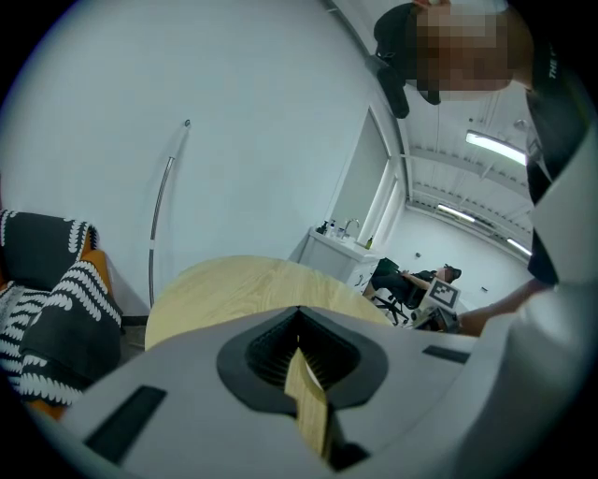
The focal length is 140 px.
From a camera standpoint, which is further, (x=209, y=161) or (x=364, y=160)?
(x=364, y=160)

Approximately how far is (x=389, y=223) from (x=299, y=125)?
3.97 meters

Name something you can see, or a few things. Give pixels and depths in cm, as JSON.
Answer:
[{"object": "tabletop", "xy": [234, 285], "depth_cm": 31.5}]

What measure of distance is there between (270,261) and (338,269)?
2.060 feet

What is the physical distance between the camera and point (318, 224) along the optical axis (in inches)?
49.04

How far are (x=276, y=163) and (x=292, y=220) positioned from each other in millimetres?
410

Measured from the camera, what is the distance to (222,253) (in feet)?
2.42

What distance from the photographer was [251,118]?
1.790 feet

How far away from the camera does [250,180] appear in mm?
689

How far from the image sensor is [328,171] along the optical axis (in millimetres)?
1066

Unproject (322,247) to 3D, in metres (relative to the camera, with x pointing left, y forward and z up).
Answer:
(-0.183, 1.100, -0.066)

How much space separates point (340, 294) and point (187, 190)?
2.435 ft

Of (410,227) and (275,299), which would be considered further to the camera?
(410,227)

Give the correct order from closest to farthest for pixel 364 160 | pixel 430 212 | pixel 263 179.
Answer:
pixel 263 179 < pixel 364 160 < pixel 430 212

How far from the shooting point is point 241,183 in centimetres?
66.5

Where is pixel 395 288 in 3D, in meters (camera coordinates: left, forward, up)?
(-1.246, 1.572, -0.644)

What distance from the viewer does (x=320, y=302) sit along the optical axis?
0.36 m

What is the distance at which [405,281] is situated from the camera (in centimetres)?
152.2
